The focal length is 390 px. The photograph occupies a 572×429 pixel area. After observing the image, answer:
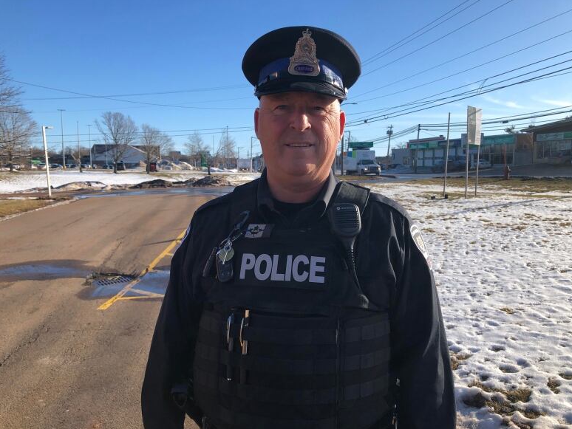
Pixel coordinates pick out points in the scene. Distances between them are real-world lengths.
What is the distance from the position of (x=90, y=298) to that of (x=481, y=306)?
5518 millimetres

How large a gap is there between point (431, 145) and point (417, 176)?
25512mm

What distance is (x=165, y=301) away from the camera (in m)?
1.63

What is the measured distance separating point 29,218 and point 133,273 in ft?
30.5

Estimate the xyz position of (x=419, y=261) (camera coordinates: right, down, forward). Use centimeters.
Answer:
(51, 18, 148)

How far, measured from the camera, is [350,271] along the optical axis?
137cm

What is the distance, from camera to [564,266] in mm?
6641

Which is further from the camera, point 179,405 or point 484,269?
point 484,269

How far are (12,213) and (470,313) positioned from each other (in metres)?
16.2

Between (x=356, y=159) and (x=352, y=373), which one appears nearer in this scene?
(x=352, y=373)

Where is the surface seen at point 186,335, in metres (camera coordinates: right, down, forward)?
(-0.41, 0.50, 1.59)

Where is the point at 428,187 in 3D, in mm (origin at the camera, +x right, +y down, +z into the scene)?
(10194, -1959, 27750)

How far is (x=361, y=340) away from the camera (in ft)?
4.38

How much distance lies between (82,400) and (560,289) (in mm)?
6087

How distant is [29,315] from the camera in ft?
16.6

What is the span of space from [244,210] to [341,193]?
407mm

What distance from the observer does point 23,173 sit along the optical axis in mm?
47030

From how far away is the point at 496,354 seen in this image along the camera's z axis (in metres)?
3.81

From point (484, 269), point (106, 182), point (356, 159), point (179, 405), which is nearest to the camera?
point (179, 405)

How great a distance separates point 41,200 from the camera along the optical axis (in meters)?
20.4

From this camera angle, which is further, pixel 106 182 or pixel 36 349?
pixel 106 182

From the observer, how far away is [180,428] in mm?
1618

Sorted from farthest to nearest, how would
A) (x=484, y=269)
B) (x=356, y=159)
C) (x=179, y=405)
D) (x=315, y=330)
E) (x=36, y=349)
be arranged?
(x=356, y=159)
(x=484, y=269)
(x=36, y=349)
(x=179, y=405)
(x=315, y=330)
